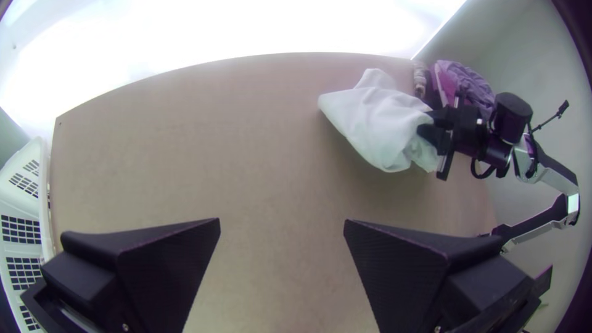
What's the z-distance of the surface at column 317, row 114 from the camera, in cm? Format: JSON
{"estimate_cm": 40.4}

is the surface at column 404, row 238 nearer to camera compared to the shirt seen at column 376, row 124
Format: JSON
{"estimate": true}

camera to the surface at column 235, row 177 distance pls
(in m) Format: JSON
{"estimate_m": 0.326}

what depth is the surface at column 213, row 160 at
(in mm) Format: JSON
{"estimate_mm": 327}

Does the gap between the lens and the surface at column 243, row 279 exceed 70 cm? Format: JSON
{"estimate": false}

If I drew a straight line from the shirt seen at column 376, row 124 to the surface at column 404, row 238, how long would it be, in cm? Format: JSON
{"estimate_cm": 28.8}

